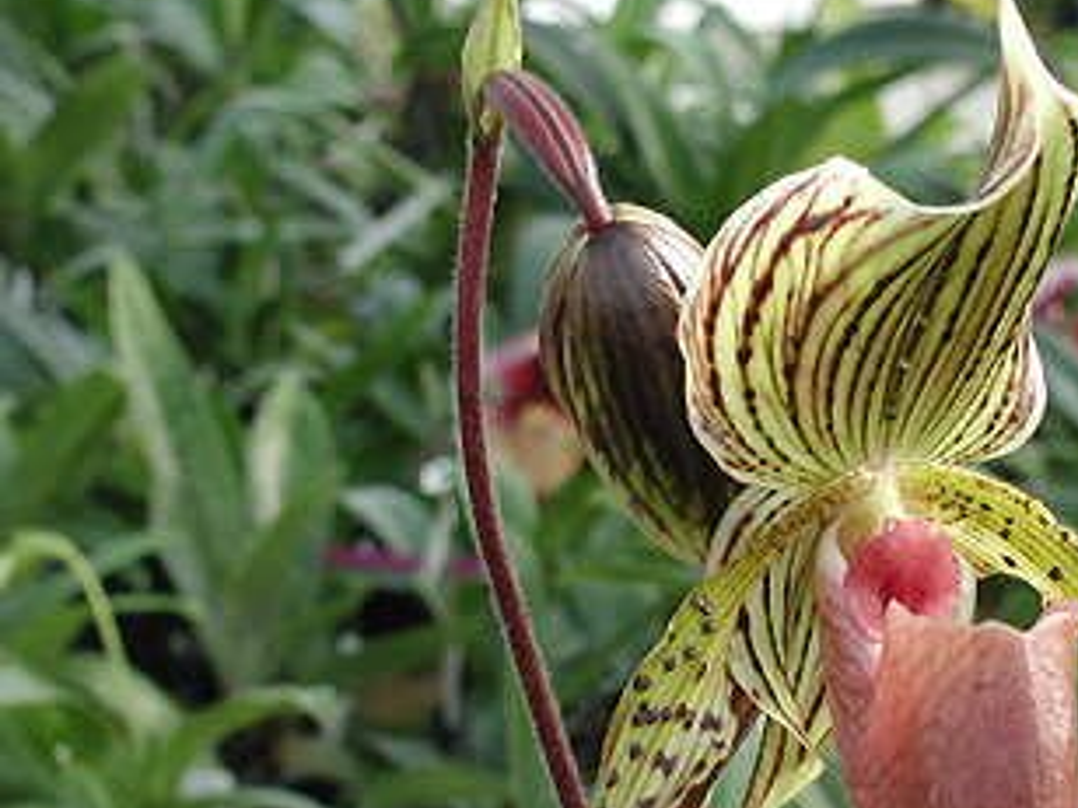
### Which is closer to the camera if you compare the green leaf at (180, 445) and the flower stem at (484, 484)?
The flower stem sits closer.

